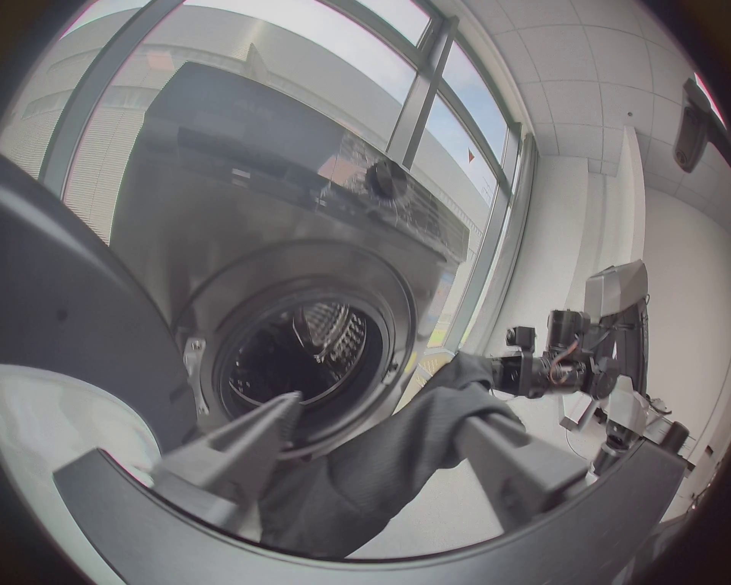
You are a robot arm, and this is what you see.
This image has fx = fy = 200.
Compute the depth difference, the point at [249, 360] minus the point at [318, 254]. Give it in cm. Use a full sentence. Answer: The additional distance from the camera to the point at [249, 360], beyond the point at [318, 254], is 27.8 cm.
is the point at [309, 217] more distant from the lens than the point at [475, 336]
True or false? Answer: False
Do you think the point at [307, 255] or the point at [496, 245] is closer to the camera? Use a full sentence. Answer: Between the point at [307, 255] and the point at [496, 245], the one more in the foreground is the point at [307, 255].
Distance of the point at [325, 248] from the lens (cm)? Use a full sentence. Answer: From where the picture was taken, the point at [325, 248] is about 24.8 cm away.
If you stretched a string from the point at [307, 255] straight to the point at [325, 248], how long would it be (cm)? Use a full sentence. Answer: A string stretched from the point at [307, 255] to the point at [325, 248] would measure 2.6 cm.
